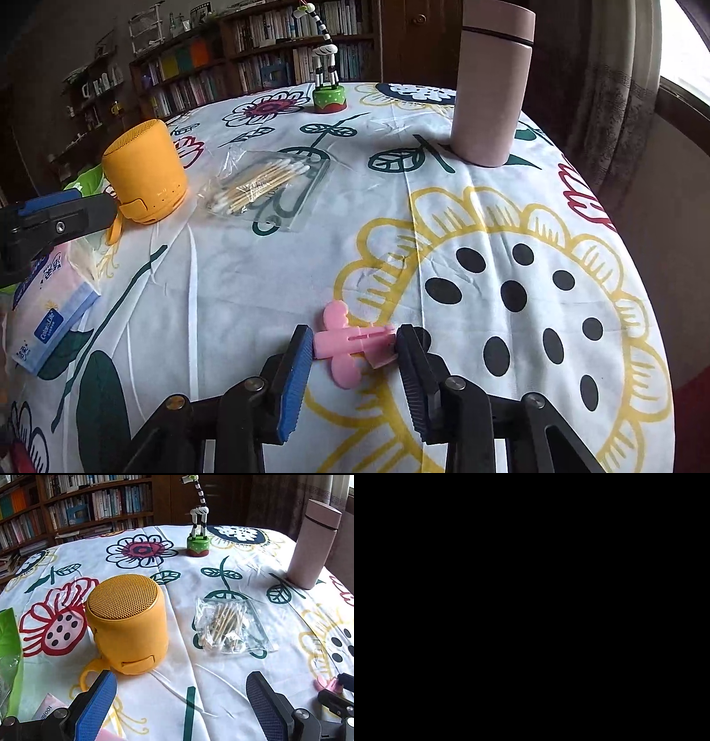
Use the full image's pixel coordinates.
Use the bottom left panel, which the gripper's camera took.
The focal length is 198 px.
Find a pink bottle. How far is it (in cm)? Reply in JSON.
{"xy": [313, 545], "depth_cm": 25.6}
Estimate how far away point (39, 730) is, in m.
0.06
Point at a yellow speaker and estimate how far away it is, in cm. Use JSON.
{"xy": [128, 626], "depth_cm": 14.2}
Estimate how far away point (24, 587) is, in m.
0.31
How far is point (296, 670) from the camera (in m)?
0.20
